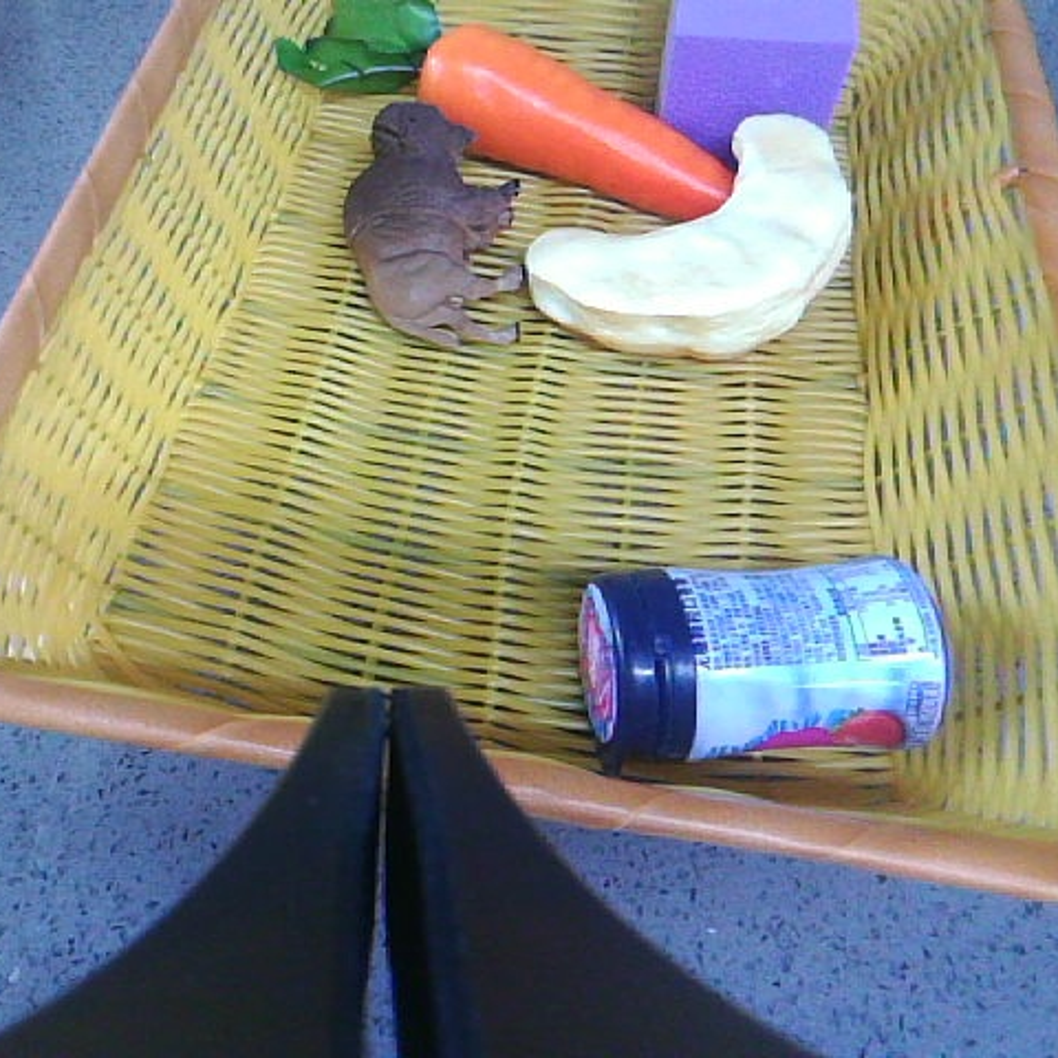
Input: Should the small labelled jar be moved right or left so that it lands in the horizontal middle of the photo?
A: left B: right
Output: A
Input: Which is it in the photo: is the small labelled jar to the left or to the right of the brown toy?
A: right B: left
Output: A
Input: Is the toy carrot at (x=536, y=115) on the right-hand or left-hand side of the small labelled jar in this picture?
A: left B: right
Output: A
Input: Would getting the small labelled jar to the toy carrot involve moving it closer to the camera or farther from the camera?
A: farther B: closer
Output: A
